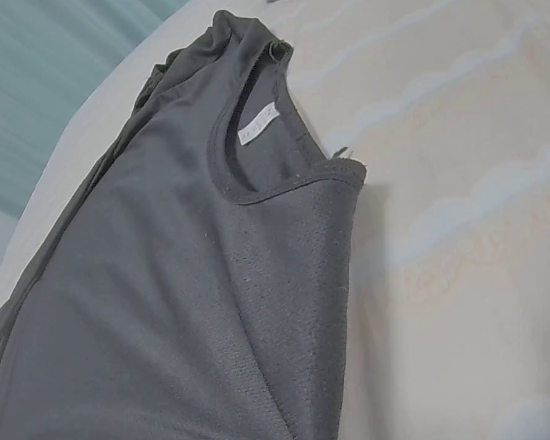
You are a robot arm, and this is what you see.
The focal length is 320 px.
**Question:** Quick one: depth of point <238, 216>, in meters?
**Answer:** 0.159 meters from the camera.

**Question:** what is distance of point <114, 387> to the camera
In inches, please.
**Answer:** It's about 6.1 inches away.

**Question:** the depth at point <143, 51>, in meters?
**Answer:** 0.934 meters, roughly.

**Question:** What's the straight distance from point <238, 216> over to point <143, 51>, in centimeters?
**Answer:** About 101.0 centimeters, straight-line.

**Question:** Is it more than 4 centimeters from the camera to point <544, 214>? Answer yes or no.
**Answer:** yes

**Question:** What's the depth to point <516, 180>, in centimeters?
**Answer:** I'd say 10.0 centimeters.

